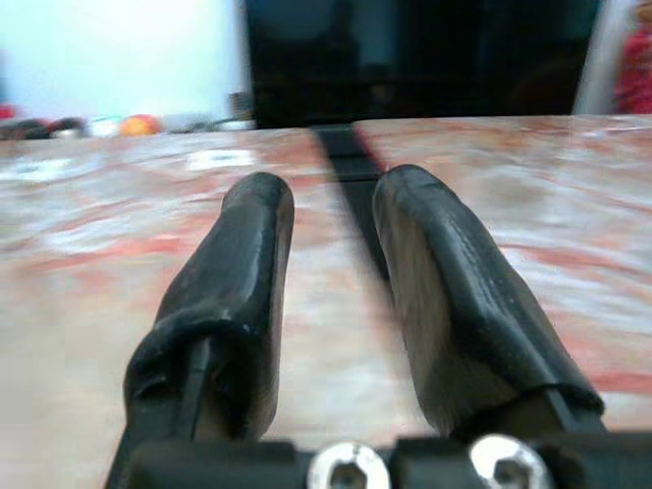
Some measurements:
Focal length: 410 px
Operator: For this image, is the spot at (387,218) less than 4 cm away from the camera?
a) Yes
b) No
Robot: b
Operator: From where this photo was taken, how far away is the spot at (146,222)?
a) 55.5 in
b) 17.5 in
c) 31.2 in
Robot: b
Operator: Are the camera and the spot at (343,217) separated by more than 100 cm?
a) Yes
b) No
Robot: b
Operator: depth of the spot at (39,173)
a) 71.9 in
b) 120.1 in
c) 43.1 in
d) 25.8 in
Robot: d
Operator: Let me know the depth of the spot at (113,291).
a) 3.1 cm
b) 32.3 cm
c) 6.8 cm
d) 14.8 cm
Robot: b
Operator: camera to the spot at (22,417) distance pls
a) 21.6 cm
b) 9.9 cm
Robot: a
